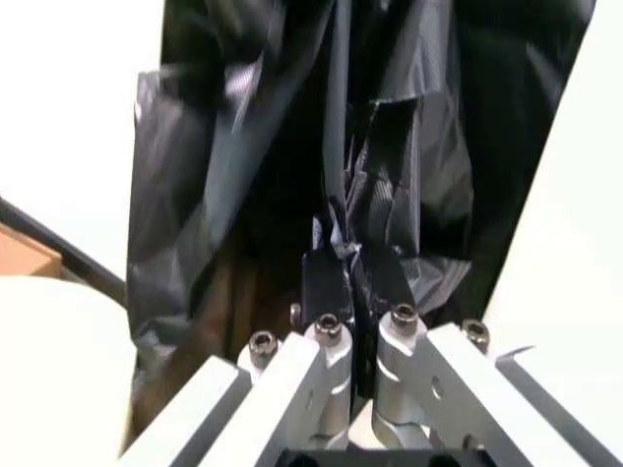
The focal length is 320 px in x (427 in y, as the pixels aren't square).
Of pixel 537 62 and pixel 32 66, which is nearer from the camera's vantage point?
pixel 537 62

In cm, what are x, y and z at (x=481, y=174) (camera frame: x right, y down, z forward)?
(11.3, -3.0, 21.3)

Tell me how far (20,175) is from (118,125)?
35.7 centimetres

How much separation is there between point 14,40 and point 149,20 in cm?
30.5

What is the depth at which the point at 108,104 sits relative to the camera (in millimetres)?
441

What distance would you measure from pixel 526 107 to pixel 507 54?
0.03 meters

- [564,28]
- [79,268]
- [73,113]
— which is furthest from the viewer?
[79,268]

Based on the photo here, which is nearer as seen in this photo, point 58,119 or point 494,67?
point 494,67

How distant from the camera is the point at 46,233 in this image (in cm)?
64.0

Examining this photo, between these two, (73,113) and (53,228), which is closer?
(73,113)

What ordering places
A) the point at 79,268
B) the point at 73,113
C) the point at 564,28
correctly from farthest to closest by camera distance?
the point at 79,268 > the point at 73,113 > the point at 564,28

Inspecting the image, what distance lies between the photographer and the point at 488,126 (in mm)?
203

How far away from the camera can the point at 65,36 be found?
43.6 cm

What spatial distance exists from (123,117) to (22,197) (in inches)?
15.98

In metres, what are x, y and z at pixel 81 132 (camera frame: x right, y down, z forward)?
(-0.359, -0.118, 0.488)

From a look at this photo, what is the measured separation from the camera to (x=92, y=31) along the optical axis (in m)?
0.41

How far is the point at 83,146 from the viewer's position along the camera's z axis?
0.50m

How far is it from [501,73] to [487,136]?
29 mm

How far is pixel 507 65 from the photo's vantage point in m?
0.19

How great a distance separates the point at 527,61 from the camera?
187mm

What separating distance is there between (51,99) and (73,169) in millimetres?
86

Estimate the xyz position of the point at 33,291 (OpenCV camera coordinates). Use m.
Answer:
(-0.235, 0.037, 0.264)

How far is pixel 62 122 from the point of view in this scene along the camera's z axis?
19.82 inches
